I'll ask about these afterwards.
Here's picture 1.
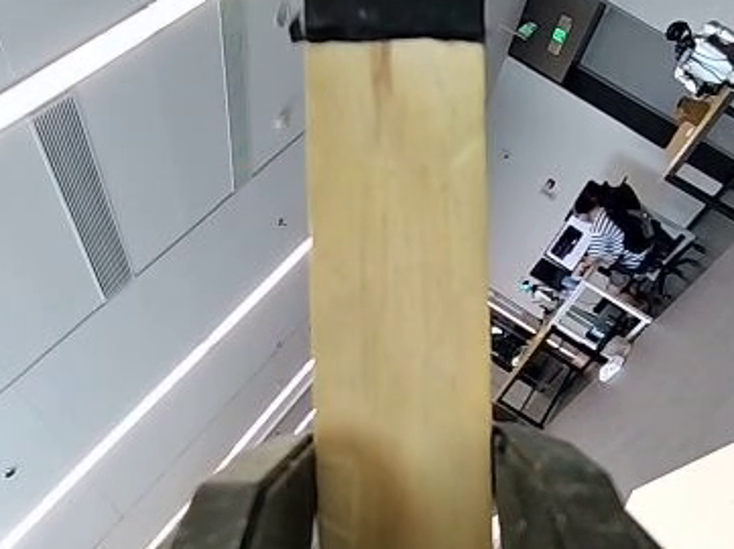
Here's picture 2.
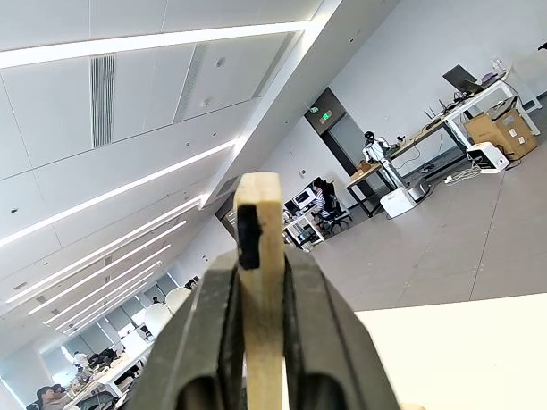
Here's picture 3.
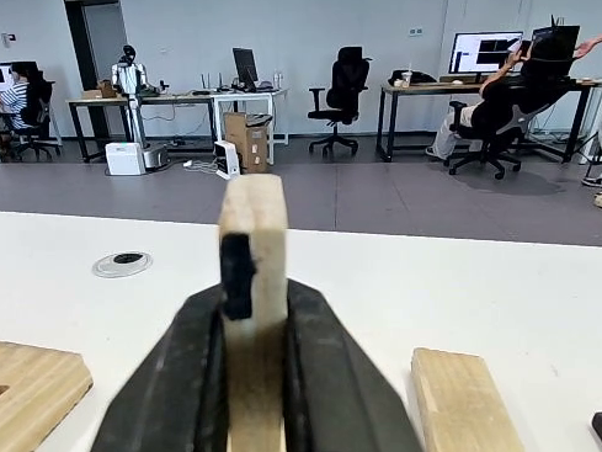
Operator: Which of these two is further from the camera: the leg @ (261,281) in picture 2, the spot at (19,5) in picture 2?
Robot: The spot at (19,5) in picture 2.
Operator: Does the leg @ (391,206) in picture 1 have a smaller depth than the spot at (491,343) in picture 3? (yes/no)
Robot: Yes.
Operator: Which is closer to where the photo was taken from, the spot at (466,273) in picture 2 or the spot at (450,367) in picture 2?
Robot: The spot at (450,367) in picture 2.
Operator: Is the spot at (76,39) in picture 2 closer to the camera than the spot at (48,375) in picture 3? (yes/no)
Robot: No.
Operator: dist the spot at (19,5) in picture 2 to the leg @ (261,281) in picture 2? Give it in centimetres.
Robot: About 211.0 cm.
